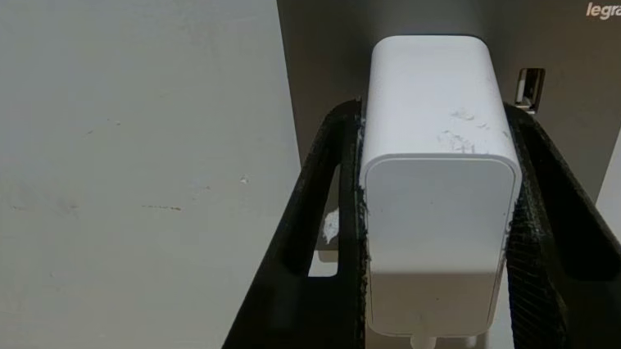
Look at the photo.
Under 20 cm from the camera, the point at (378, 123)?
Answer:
Yes.
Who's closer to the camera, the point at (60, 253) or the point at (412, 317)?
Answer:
The point at (412, 317) is nearer.
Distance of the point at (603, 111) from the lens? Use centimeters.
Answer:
Somewhere near 13.6 cm.
